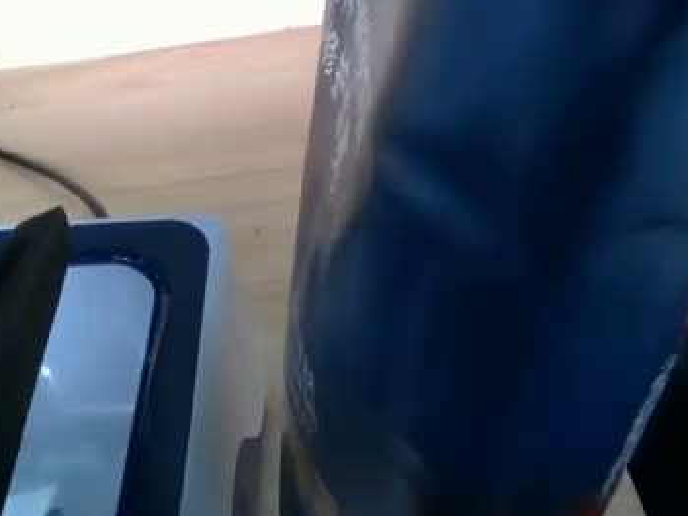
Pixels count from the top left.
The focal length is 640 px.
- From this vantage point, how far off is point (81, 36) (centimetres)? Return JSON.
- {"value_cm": 36.9}
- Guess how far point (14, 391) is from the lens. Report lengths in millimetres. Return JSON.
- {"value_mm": 89}
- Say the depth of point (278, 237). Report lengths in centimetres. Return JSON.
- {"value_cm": 25.0}
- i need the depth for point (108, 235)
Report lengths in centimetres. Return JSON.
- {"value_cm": 14.8}
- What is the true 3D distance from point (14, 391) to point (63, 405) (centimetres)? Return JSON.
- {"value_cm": 3.3}
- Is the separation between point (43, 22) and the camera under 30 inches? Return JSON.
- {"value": true}
